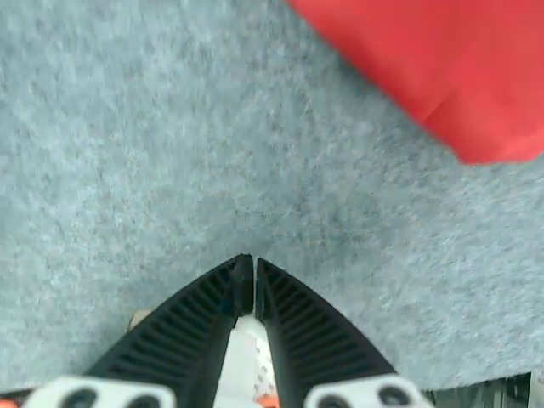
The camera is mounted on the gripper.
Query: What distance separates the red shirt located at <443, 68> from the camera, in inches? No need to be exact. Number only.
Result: 6
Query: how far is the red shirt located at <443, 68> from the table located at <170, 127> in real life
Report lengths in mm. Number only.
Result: 133
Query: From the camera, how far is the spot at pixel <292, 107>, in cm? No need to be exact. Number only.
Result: 20
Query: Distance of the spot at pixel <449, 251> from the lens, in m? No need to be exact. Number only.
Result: 0.23
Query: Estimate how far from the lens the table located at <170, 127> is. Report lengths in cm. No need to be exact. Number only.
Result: 20
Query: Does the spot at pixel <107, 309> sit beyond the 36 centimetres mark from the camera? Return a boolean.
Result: False
